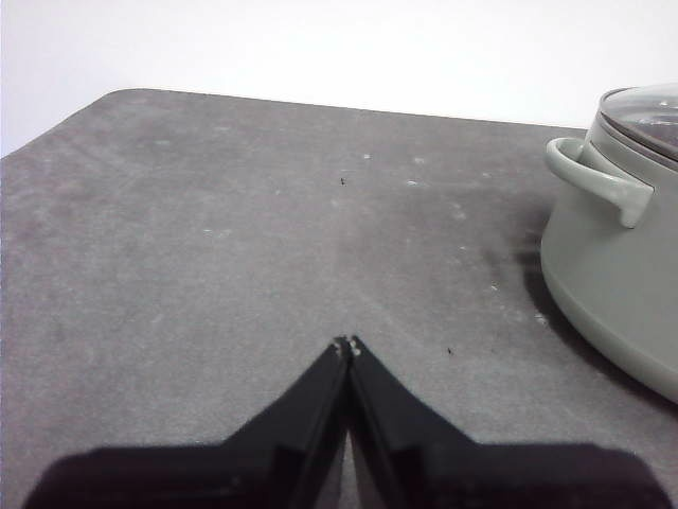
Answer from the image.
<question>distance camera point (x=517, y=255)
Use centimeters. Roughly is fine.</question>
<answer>I'd estimate 42 centimeters.</answer>
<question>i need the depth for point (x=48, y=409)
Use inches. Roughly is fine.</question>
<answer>That's 10 inches.</answer>
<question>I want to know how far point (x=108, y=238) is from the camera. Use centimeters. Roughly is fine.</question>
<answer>About 38 centimeters from the camera.</answer>
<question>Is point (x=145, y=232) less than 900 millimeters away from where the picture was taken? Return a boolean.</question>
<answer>True</answer>
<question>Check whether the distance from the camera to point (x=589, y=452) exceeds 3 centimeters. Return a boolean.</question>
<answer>True</answer>
